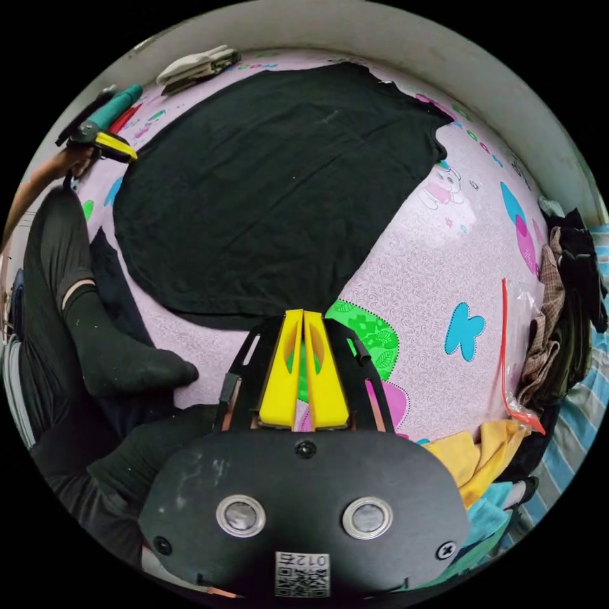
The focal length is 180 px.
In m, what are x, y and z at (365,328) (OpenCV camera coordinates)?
(0.071, 0.023, 0.203)

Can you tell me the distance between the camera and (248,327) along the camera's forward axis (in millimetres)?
201

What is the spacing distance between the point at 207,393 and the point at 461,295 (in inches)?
15.27

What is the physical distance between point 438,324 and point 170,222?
1.324ft

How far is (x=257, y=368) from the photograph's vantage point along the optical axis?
0.252ft

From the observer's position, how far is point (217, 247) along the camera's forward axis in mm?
198

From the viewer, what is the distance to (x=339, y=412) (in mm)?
60

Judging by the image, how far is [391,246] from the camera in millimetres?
202

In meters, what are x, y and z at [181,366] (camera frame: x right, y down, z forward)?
(-0.147, 0.068, 0.174)

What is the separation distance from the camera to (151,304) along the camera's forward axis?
0.660 feet

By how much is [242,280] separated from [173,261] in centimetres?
11.0

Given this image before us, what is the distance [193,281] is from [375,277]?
0.226 meters

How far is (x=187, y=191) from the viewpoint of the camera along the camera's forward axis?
0.644ft

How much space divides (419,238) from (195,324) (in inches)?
12.43

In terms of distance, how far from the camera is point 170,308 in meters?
0.200

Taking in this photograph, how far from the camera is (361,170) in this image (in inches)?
7.80

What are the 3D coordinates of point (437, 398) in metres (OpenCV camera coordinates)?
(0.202, 0.137, 0.208)

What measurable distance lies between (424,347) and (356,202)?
0.687ft
